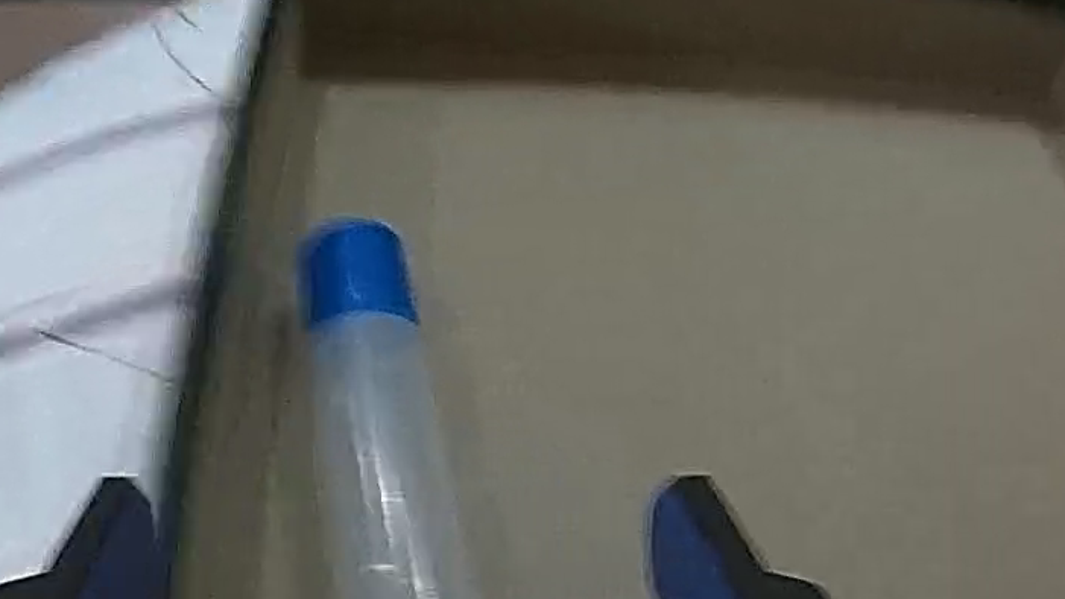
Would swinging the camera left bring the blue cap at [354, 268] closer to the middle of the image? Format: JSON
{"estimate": "yes"}
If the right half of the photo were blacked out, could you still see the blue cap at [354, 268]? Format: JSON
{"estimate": "yes"}
